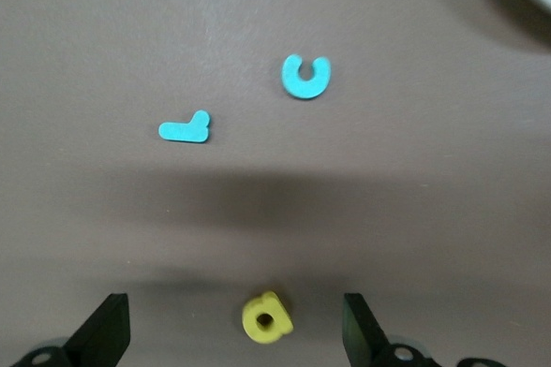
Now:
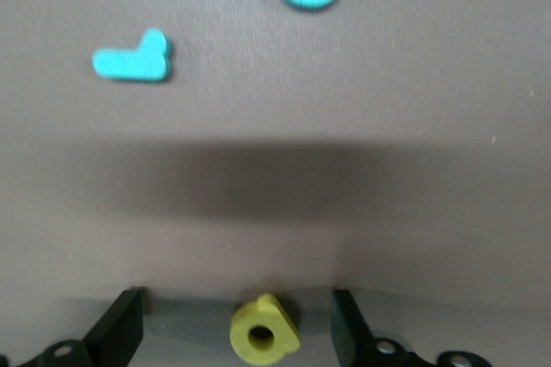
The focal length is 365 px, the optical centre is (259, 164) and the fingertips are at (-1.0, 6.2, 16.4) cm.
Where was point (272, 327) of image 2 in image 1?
[273, 314]
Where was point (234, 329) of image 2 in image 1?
[246, 315]
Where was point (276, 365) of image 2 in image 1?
[276, 343]
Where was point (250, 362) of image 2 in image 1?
[256, 340]
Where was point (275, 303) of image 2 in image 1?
[275, 297]
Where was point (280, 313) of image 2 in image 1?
[279, 304]
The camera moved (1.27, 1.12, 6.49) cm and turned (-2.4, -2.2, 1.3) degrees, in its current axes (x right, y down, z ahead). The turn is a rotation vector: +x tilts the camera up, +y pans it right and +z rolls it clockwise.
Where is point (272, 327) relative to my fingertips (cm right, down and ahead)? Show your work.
Same point in image 1: (273, 314)
Lens distortion: small
With the camera's turn undone = (273, 314) rotated by (2.4, 2.2, -1.3) degrees = (290, 296)
Parallax in y = 296 - 327 = -31 px
Pixels from centre = 296 - 164 = 132 px
Depth = (focal length × move down - pixels from centre × move ahead) / parallax = (365 × 1.12 - 132 × 6.49) / (-31) = (408.8 - 856.68) / (-31) = -447.88 / (-31) = 14.4 cm
Right of the camera = (x - centre x) × depth / focal length = (272 - 259) × 14.4 / 365 = 0.5 cm
Down from the camera = (y - centre y) × depth / focal length = (327 - 164) × 14.4 / 365 = 6.4 cm
Offset = (right, down, depth) - fingertips = (0.5, 6.4, 14.4) - (-1.0, 6.2, 16.4) = (1.5, 0.2, -2.0) cm
Would closing now pinch that exact spot? yes
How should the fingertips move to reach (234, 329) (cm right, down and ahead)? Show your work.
Same point in image 1: (246, 315)
Lens distortion: small
With the camera's turn undone = (246, 315) rotated by (2.4, 2.2, -1.3) degrees = (263, 297)
Parallax in y = 297 - 329 = -32 px
Pixels from centre = 297 - 164 = 133 px
Depth = (focal length × move down - pixels from centre × move ahead) / parallax = (365 × 1.12 - 133 × 6.49) / (-32) = (408.8 - 863.17) / (-32) = -454.37 / (-32) = 14.2 cm
Right of the camera = (x - centre x) × depth / focal length = (234 - 259) × 14.2 / 365 = -1.0 cm
Down from the camera = (y - centre y) × depth / focal length = (329 - 164) × 14.2 / 365 = 6.4 cm
Offset = (right, down, depth) - fingertips = (-1.0, 6.4, 14.2) - (-1.0, 6.2, 16.4) = (0.0, 0.2, -2.2) cm
Would closing now pinch that exact spot? yes
